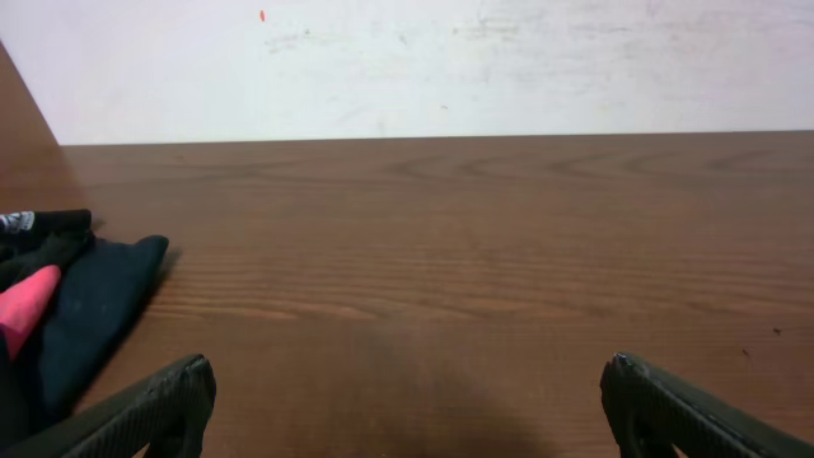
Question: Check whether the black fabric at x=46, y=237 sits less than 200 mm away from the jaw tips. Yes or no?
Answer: No

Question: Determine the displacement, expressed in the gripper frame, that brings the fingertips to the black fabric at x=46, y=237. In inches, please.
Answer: 12.8 left, 3.7 down, 9.9 forward

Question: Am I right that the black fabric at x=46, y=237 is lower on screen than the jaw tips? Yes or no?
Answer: No

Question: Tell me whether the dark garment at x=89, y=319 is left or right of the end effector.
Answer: left

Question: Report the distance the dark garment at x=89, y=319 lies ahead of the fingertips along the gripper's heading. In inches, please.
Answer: 6.5

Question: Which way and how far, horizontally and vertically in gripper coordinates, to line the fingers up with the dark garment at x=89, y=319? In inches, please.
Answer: 9.1 left, 4.6 down

